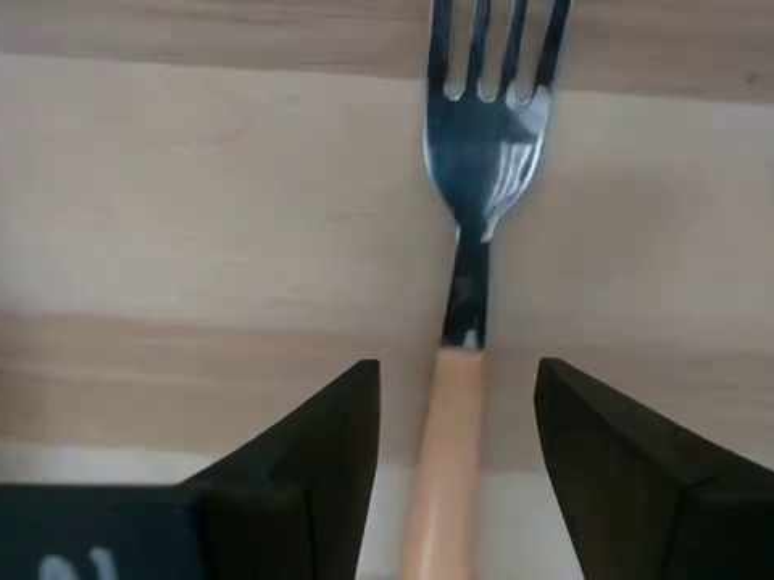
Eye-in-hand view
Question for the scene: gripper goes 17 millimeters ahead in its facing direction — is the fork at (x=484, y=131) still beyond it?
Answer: no
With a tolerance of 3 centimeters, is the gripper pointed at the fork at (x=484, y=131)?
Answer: no
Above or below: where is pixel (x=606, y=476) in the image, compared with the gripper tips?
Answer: below
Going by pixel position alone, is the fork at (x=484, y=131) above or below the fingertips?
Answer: above
